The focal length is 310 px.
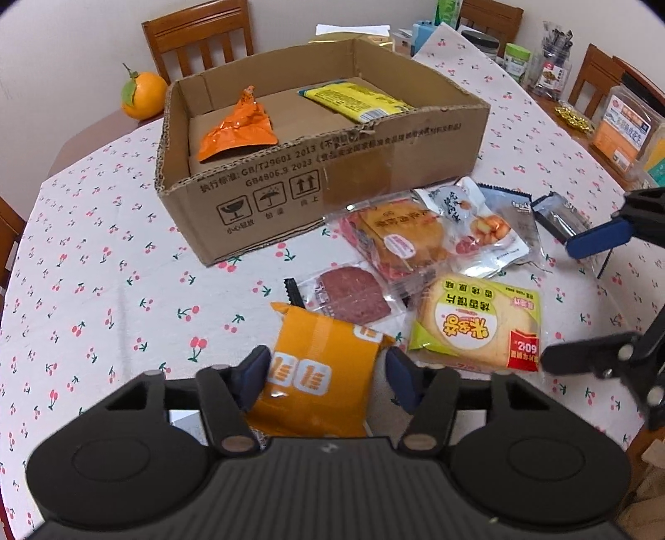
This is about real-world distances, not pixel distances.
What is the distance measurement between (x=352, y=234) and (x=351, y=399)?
0.118m

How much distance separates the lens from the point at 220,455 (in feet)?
0.180

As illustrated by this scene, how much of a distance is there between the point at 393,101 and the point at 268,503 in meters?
0.340

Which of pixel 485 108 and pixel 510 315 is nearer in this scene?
pixel 510 315

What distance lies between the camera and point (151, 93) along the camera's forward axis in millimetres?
352

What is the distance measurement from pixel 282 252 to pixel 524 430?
0.646 ft

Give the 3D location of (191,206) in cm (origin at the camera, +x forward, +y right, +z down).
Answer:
(17.0, -8.3, -4.4)

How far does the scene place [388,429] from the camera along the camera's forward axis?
156mm

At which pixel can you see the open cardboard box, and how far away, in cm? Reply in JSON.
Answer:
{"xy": [332, 182], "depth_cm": 20.5}

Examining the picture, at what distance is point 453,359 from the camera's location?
0.163 meters

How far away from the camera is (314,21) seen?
948 mm

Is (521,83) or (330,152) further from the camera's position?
(521,83)

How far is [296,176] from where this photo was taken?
0.188 m

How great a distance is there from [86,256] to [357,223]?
0.263 metres

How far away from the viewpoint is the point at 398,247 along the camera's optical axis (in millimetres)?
182

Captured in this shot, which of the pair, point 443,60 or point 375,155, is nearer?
point 375,155

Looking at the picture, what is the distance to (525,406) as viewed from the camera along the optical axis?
7.1 cm

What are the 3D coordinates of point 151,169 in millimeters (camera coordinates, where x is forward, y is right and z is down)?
(301, -207, -127)

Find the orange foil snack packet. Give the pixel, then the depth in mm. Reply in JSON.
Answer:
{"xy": [320, 374], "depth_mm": 138}
